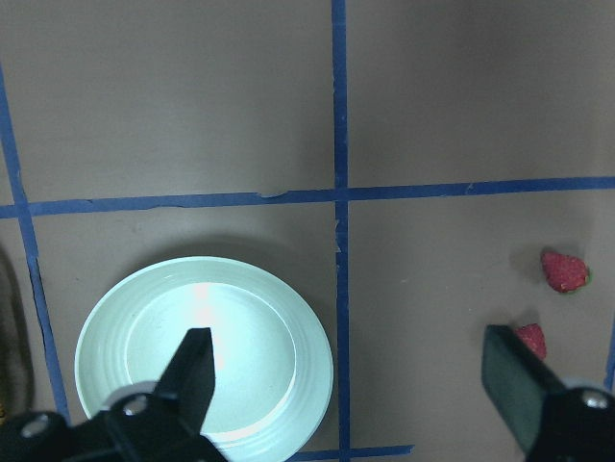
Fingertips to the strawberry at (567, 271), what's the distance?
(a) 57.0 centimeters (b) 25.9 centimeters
b
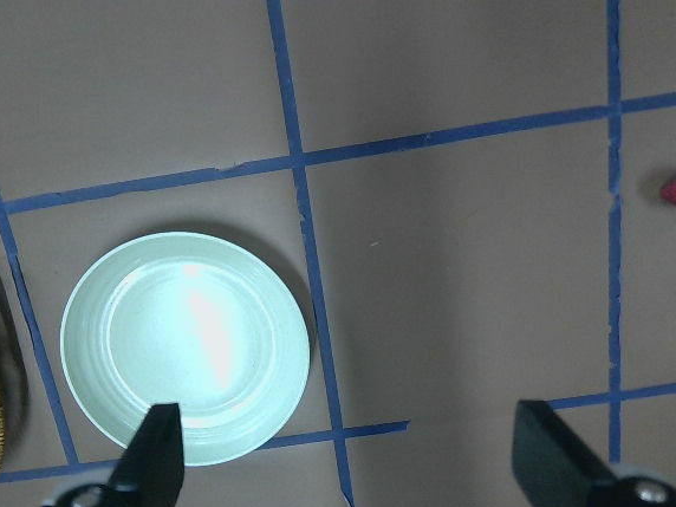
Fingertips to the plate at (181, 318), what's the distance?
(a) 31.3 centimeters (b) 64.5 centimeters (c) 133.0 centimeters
a
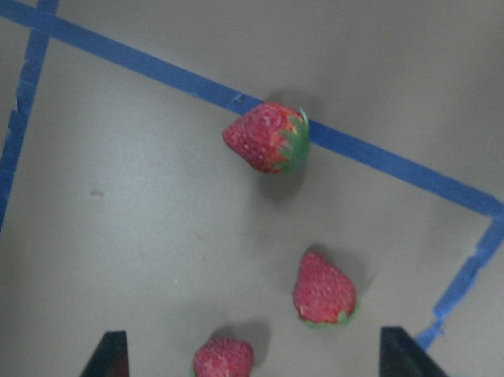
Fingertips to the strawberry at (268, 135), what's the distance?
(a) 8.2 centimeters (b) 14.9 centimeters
a
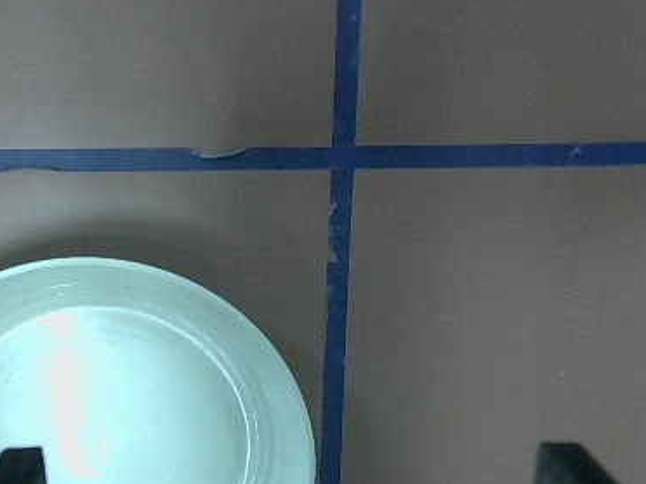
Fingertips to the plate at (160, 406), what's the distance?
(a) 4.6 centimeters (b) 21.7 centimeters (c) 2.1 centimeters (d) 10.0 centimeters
b
